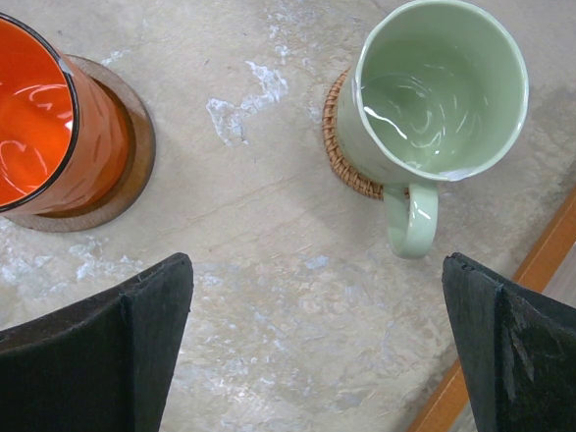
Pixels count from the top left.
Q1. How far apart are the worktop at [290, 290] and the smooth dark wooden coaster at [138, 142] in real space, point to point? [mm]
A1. roughly 135 mm

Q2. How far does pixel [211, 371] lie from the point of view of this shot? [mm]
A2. roughly 285 mm

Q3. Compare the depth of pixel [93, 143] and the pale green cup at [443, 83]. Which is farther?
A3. the pale green cup at [443, 83]

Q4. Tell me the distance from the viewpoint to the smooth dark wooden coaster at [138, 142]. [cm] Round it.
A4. roughly 27 cm

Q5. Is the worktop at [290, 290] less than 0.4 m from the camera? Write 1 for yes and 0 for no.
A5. 1

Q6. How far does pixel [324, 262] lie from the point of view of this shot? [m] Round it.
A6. roughly 0.29 m

